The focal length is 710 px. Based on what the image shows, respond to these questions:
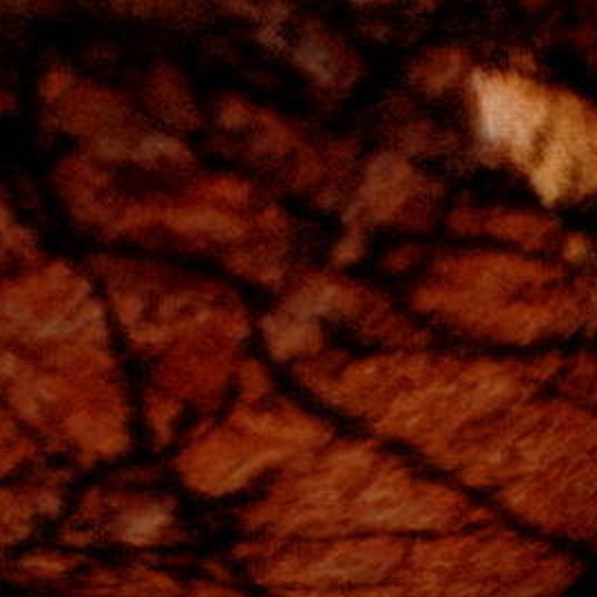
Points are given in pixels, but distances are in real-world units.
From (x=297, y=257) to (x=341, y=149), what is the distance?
54 cm

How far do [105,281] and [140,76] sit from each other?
37.4 inches

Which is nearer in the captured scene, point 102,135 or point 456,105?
point 456,105

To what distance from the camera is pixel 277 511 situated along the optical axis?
12.6ft

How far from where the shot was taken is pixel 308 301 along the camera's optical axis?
349 cm

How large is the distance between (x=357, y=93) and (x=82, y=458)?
7.50 feet

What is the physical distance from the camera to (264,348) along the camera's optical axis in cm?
359

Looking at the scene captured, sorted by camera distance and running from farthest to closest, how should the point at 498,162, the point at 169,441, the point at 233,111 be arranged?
the point at 169,441 → the point at 233,111 → the point at 498,162

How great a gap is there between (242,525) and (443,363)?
1.45 meters

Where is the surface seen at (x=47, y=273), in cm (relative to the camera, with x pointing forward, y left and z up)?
(380, 114, 8)

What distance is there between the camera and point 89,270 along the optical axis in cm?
375

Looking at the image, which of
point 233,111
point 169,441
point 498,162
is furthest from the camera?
point 169,441

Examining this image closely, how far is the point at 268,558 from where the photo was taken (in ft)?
13.1

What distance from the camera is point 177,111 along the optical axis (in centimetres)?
354

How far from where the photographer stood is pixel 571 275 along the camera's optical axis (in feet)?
10.7

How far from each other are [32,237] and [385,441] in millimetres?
1935

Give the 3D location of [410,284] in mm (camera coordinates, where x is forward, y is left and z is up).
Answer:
(3322, -537, 60)

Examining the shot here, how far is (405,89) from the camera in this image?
10.7ft

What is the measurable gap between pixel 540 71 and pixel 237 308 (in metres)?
1.80

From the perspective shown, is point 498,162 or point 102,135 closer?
point 498,162

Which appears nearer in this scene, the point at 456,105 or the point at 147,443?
the point at 456,105

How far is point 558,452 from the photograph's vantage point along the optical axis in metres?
3.64

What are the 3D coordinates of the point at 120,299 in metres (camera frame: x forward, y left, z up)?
(3.74, 0.81, -0.04)
